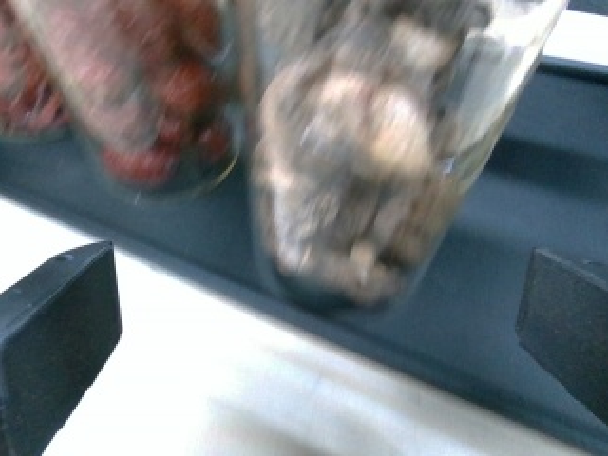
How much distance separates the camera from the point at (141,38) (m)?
The camera is 0.121 meters from the point at (141,38).
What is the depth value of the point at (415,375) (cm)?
The camera is 13.5 centimeters from the point at (415,375).
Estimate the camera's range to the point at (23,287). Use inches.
Somewhere near 2.6 inches.
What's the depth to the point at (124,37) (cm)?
I'd estimate 11.9 centimeters.
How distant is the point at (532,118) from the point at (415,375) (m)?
The distance is about 0.146 meters.
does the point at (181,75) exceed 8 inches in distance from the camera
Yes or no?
no
